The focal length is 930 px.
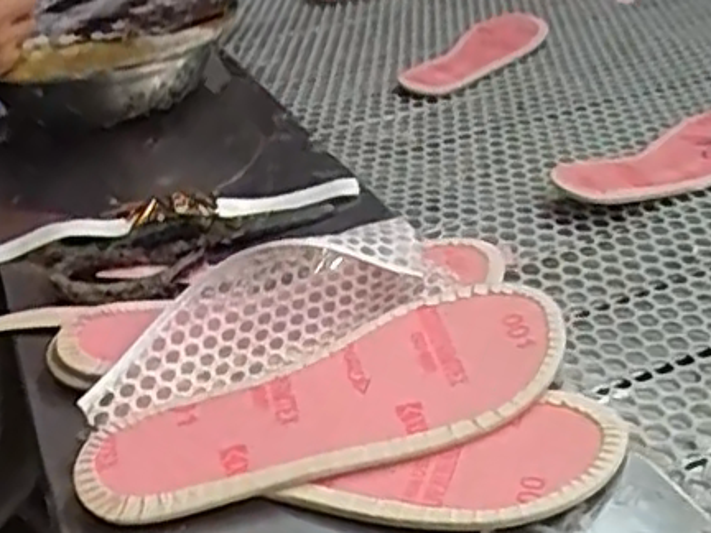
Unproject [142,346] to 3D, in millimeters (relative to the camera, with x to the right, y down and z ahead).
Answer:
(-108, 40, 478)

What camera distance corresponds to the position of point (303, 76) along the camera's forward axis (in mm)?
933

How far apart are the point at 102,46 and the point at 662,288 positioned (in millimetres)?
480

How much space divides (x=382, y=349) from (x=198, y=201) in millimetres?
221

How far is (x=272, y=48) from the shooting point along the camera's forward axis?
39.04 inches

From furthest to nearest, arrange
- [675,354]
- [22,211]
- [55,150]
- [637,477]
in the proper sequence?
[55,150] → [22,211] → [675,354] → [637,477]

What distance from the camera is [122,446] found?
435 mm

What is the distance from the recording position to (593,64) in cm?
96.5

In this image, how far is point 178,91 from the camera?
0.789 metres

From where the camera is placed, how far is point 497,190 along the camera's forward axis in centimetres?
71.7

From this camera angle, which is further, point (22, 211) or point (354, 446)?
point (22, 211)

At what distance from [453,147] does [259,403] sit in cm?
38.8

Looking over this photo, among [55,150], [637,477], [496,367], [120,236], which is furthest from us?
[55,150]

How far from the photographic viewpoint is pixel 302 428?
0.440 metres

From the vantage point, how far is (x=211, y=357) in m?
0.487

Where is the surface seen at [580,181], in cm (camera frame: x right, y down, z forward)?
(16.3, -6.2, 67.2)

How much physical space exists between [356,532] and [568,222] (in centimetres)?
32.6

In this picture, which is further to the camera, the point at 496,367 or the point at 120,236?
the point at 120,236

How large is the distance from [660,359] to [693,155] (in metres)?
0.238

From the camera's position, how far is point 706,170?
0.690 meters

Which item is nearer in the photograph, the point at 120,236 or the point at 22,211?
the point at 120,236

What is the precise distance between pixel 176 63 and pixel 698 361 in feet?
1.570

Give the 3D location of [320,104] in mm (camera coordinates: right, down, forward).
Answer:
(-33, -151, 874)
